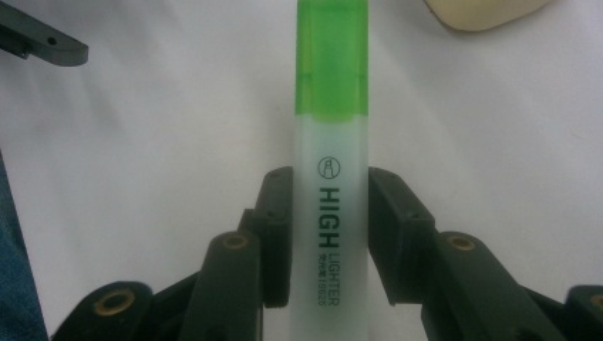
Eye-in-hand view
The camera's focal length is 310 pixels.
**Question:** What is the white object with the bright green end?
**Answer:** It is a highlighter pen.

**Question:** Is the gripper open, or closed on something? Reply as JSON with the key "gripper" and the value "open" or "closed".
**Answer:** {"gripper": "closed"}

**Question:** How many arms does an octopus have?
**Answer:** An octopus has eight arms.

**Question:** Can you tell how far the green highlighter at [330, 176] is from the camera? Roughly is fine. Use a full sentence.
**Answer:** Along the camera's viewing axis, the green highlighter at [330, 176] is 3 in out.

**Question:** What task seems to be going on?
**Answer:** Gripping a highlighter

